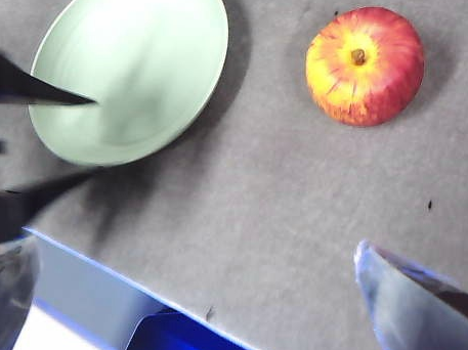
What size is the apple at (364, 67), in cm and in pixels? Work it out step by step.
True size ≈ 7.3 cm
Opposite edges: (364, 7), (364, 126)
Apparent size = 126 - 7 = 119 px
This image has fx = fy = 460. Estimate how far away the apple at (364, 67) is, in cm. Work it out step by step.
Depth = focal length × true size / apparent size = 460 × 7.3 / 119 = 28.2 cm
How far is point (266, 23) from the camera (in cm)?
38.8
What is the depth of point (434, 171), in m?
0.299
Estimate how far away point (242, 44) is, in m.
0.391
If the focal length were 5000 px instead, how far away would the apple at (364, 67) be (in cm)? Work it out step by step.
Depth = focal length × true size / apparent size = 5000 × 7.3 / 119 = 306.7 cm
